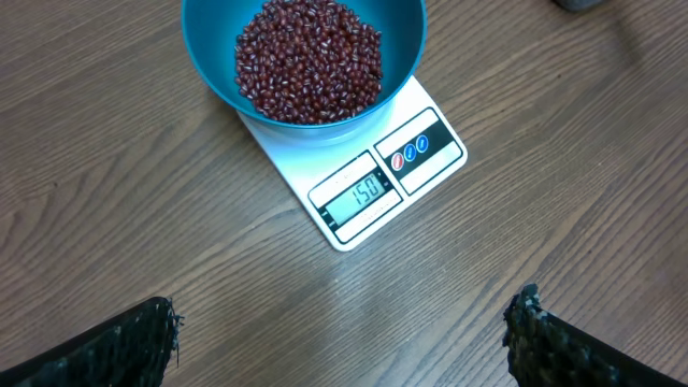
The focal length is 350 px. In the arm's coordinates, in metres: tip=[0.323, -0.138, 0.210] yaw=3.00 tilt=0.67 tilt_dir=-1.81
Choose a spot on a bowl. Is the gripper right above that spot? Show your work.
Bowl: at (210, 43)
Spot straight below the gripper: (325, 283)
Gap right in the image: about -0.090 m
Gap up in the image: about 0.174 m
Image right, in the arm's axes = (cos(yaw), sin(yaw)) = (cos(3.00), sin(3.00)) = (-0.990, 0.141)
Image up, in the arm's axes = (-sin(yaw), cos(yaw)) = (-0.141, -0.990)
Move = gap right * image right + gap up * image up = -0.090 * (-0.990, 0.141) + 0.174 * (-0.141, -0.990) = (0.065, -0.185) m
Target = tip + move = (0.323, -0.138) + (0.065, -0.185) = (0.388, -0.323) m
Length of the move = sqrt(0.065^2 + (-0.185)^2) = 0.196 m
Lined up (within 0.02 m)? 0.196 >= 0.02, so no
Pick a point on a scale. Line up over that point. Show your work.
Scale: at (431, 161)
Spot straight below the gripper: (325, 283)
Gap right in the image: about 0.093 m
Gap up in the image: about 0.108 m
Image right, in the arm's axes = (cos(yaw), sin(yaw)) = (cos(3.00), sin(3.00)) = (-0.990, 0.141)
Image up, in the arm's axes = (-sin(yaw), cos(yaw)) = (-0.141, -0.990)
Move = gap right * image right + gap up * image up = 0.093 * (-0.990, 0.141) + 0.108 * (-0.141, -0.990) = (-0.107, -0.094) m
Target = tip + move = (0.323, -0.138) + (-0.107, -0.094) = (0.216, -0.232) m
Length of the move = sqrt((-0.107)^2 + (-0.094)^2) = 0.142 m
Lined up before the move (within 0.02 m)? 0.142 >= 0.02, so no
